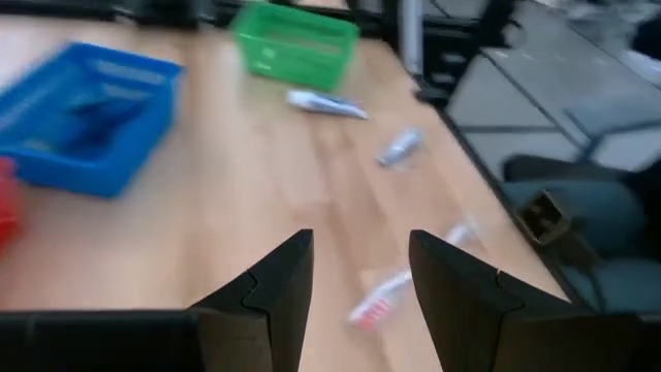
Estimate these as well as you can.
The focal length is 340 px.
Q: To reach the white toothpaste tube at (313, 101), what x, y, z offset in cm should be added to the fingertip position? Axes are the camera's: x right, y up, z forward.
A: (-3.5, 12.6, 30.2)
